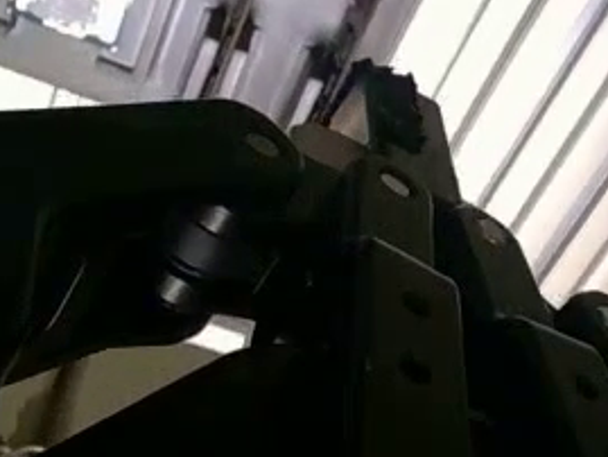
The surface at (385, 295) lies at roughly 3.5 in from the camera.
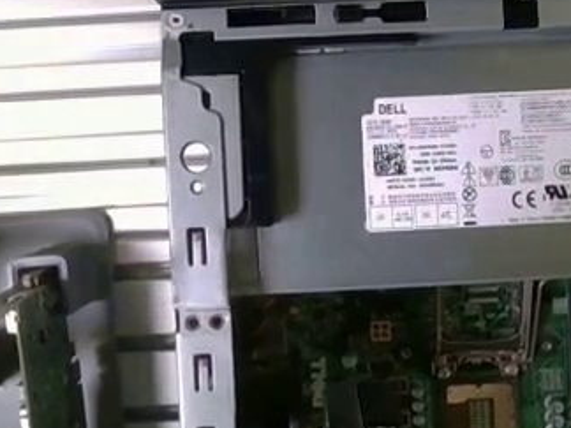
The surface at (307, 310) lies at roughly 14.5 in from the camera.
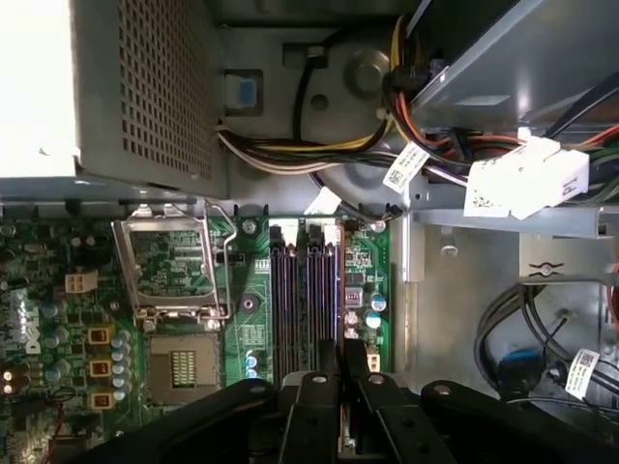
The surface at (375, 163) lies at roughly 8.3 in from the camera.
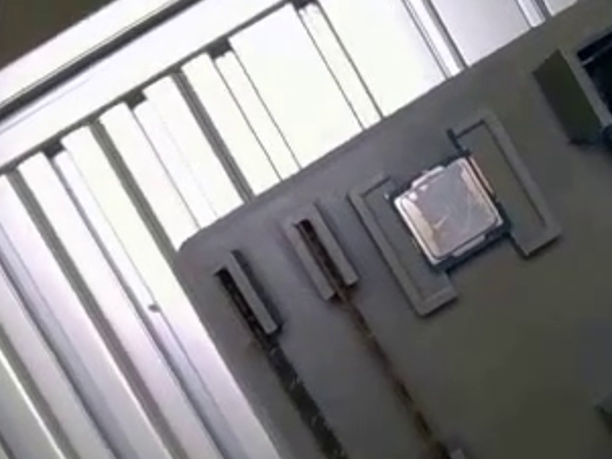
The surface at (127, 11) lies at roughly 13.3 in from the camera.
